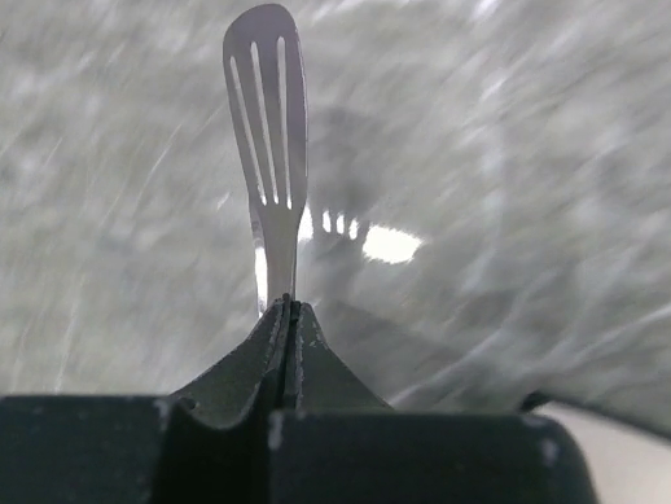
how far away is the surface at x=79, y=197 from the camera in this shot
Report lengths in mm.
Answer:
Somewhere near 224 mm.
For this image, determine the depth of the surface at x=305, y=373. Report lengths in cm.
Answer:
The depth is 9.0 cm.
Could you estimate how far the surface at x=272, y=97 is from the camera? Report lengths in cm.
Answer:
I'd estimate 20.9 cm.
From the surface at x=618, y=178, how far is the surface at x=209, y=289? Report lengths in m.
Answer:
Close to 0.162 m.
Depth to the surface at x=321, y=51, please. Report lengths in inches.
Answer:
Roughly 8.1 in.
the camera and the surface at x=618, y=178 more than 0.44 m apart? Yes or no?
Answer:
no
